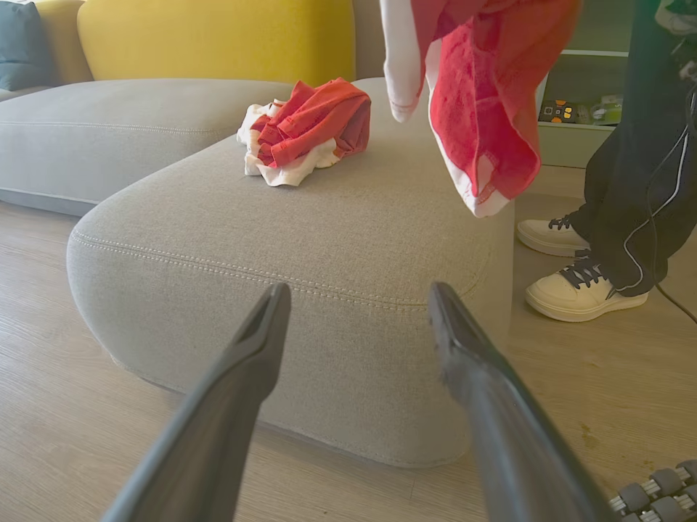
Between the spot at (597, 404) and the spot at (320, 17), the nearer to the camera turns out to be the spot at (597, 404).
Between the spot at (24, 88) and the spot at (406, 267), the nearer to the camera turns out to be the spot at (406, 267).
Between the spot at (422, 334) and the spot at (194, 214), the nearer to the camera turns out to be the spot at (422, 334).
From the lens, the spot at (226, 77) is about 46.7 inches away.
